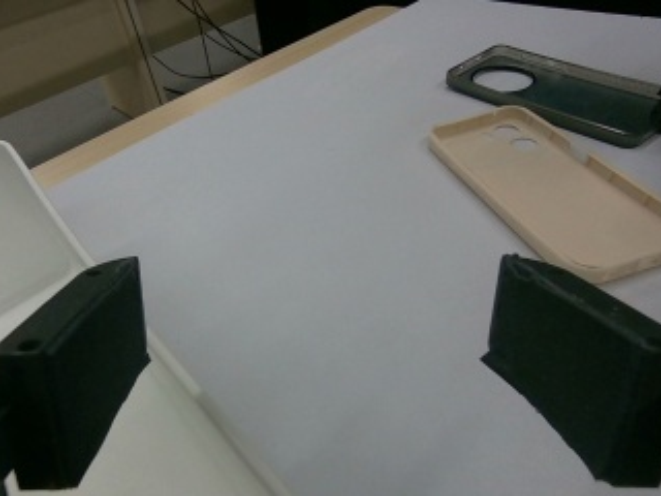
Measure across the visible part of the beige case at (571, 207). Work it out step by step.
True span ≈ 17.0 cm
Edges: (444, 124), (659, 264)
Apparent span = sqrt((659 - 444)^2 + (264 - 124)^2) = 257 px
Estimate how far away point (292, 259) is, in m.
0.278
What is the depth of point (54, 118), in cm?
217.0
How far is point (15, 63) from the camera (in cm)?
138.8
